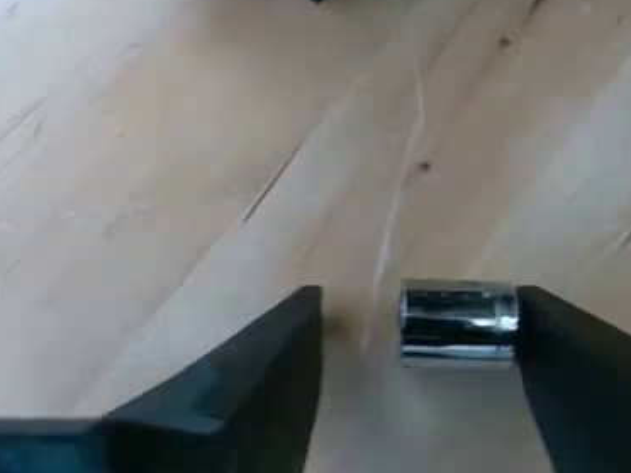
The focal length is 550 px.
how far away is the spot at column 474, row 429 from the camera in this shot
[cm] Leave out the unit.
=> 10.3
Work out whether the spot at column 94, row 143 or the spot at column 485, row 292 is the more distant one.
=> spot at column 94, row 143
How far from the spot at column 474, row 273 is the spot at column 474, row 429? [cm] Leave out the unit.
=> 3.0
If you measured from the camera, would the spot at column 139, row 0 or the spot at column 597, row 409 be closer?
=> spot at column 597, row 409
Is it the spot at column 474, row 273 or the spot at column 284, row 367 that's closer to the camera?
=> spot at column 284, row 367
